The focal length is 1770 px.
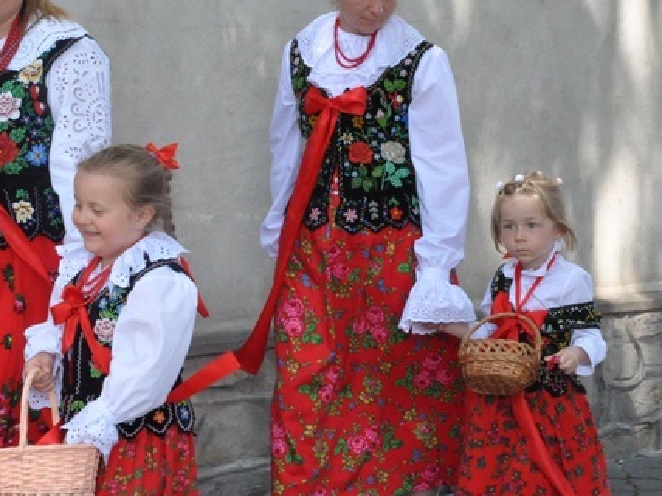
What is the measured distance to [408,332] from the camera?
19.4 feet

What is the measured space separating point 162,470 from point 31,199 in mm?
1030

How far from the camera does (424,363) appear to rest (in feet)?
19.6

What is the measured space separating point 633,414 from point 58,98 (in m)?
3.42

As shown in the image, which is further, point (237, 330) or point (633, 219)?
point (633, 219)

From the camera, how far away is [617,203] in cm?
774

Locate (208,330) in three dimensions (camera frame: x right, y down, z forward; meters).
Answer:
(-0.44, 0.30, 6.31)

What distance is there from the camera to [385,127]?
5.73 m

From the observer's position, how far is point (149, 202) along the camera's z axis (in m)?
4.71

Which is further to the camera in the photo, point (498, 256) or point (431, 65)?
point (498, 256)

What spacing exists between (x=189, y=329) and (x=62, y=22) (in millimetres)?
1225

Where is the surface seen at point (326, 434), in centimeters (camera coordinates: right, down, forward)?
(-2, 62, 586)

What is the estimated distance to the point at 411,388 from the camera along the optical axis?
5970 millimetres

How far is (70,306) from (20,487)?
54 centimetres

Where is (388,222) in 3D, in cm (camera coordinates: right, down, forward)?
(19, -8, 580)

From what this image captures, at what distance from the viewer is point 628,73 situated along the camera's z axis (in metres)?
7.73

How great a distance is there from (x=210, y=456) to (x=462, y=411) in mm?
938

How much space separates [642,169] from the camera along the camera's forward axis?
7.84m

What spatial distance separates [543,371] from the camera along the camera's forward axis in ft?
18.0

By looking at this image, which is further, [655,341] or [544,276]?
[655,341]

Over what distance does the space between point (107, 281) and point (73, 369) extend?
0.86ft
